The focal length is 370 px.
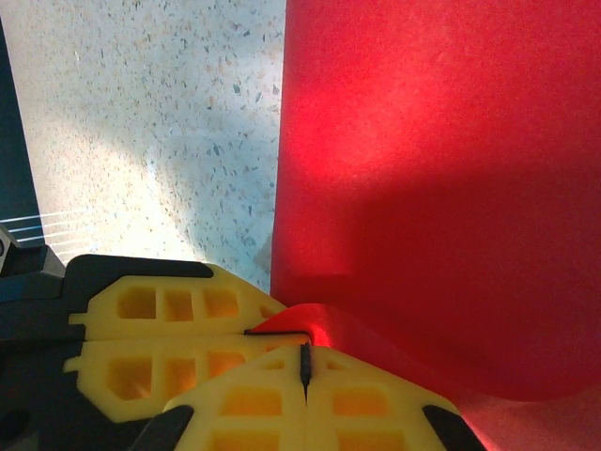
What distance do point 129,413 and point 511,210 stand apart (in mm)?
89

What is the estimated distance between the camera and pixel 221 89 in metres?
0.133

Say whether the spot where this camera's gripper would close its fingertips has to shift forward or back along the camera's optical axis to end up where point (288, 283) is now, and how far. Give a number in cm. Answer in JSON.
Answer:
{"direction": "forward", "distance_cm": 2.9}

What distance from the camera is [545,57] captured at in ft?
0.200

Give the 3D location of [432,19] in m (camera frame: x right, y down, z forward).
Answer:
(0.026, -0.042, 0.073)

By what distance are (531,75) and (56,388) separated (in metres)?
0.113

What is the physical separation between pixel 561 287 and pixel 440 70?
47mm

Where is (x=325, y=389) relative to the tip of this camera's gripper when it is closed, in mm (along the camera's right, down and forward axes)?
(3, -5, -25)

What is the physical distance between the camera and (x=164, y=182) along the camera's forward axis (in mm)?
186

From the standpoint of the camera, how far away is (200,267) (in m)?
0.115

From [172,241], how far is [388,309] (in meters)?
0.135

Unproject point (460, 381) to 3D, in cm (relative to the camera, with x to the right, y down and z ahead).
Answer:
(3.5, 3.3, 7.9)

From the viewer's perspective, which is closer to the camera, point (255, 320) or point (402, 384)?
point (402, 384)

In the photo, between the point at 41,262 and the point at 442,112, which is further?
the point at 41,262

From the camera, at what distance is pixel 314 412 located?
6.1 centimetres

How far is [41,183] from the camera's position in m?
0.485

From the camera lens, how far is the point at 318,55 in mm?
97

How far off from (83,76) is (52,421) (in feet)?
0.838

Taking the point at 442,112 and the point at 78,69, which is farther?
the point at 78,69

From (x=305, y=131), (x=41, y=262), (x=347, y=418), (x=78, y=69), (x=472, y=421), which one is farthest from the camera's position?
(x=78, y=69)

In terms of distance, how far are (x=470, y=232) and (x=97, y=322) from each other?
8.9 centimetres

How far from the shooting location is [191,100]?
0.494 ft

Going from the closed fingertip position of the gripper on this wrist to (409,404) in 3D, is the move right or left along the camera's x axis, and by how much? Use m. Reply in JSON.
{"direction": "right", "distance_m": 0.017}

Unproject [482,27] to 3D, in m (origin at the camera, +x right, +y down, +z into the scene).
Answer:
(0.033, -0.037, 0.067)

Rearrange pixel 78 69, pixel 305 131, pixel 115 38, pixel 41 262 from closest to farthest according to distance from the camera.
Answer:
1. pixel 305 131
2. pixel 41 262
3. pixel 115 38
4. pixel 78 69

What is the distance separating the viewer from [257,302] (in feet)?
0.372

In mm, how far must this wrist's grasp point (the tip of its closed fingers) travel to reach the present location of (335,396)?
26
